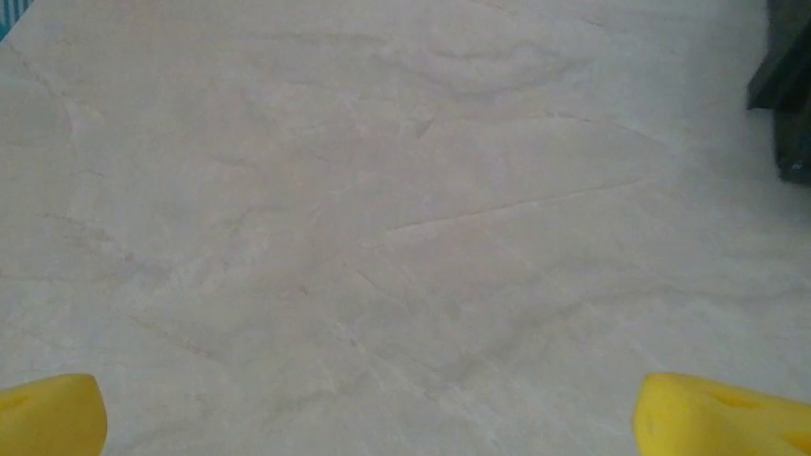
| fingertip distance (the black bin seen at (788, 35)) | 8.2 in |
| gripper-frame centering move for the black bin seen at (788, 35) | 6.1 in to the right, 1.6 in up |
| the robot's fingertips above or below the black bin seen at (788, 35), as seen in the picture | below |
